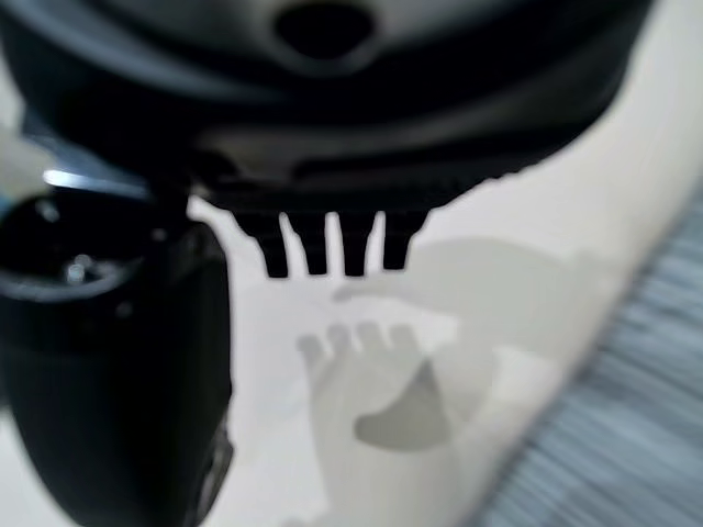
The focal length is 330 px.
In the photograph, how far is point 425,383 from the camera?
0.779 feet

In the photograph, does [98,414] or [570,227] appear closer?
[98,414]

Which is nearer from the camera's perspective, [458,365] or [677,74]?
[458,365]

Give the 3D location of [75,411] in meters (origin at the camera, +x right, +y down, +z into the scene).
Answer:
(-0.071, 0.035, 0.085)

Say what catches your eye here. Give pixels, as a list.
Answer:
- seat (385, 384)

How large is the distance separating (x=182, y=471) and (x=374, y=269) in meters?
0.207

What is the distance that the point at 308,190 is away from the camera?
0.073 meters

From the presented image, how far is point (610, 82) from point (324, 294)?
0.244 meters

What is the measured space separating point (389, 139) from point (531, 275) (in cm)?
27.3

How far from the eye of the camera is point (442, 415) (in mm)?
233

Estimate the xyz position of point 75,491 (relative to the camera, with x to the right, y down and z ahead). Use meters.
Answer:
(-0.078, 0.062, 0.093)

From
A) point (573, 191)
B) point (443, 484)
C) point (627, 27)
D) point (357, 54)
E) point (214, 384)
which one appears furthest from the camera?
point (573, 191)

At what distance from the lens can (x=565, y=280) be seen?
0.984 feet

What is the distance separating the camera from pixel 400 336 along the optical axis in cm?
25.3

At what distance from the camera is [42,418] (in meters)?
0.085

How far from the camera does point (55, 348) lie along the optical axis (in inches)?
3.09

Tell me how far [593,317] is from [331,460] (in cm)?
28.4

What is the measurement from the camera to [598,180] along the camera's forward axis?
30.4 cm
